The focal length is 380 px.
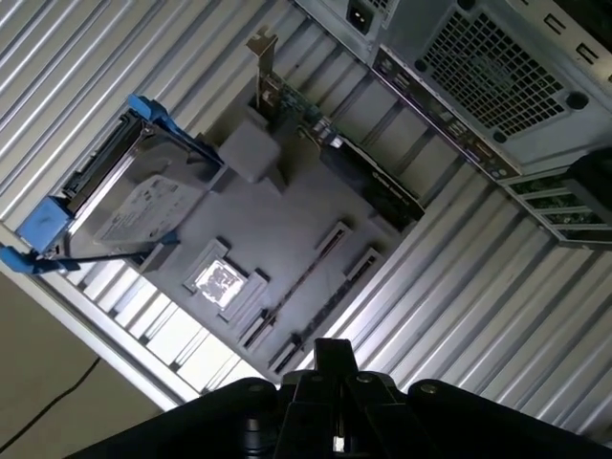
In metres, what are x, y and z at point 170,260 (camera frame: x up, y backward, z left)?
(-0.025, -0.351, 0.127)

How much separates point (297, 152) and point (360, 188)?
0.077 m

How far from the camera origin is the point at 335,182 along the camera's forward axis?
0.349m

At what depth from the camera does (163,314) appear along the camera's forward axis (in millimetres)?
361

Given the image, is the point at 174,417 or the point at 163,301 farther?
the point at 163,301

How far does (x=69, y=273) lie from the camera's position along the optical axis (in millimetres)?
361

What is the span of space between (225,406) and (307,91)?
1.032 ft

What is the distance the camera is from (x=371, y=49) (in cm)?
31.6

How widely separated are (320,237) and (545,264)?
0.218 metres

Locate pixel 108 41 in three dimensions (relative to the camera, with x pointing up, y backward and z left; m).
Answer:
(0.182, -0.355, 0.188)

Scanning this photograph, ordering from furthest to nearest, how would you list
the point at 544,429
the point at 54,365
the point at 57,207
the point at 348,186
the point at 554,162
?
the point at 54,365 → the point at 348,186 → the point at 554,162 → the point at 57,207 → the point at 544,429

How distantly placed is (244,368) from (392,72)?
302 mm

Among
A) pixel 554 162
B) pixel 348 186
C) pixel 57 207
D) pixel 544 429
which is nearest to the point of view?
pixel 544 429

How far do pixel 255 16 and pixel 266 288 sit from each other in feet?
0.839

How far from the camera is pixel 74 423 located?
1165 mm

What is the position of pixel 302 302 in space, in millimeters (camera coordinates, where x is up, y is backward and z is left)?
(-64, -352, 4)

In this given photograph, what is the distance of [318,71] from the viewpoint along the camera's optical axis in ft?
1.165

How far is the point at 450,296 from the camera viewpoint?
360mm

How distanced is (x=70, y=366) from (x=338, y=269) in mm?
1168

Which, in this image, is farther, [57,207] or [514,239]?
[514,239]

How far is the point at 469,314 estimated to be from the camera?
0.360 meters

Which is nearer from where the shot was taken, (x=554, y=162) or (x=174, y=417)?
(x=174, y=417)

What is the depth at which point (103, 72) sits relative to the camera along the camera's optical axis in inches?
14.01
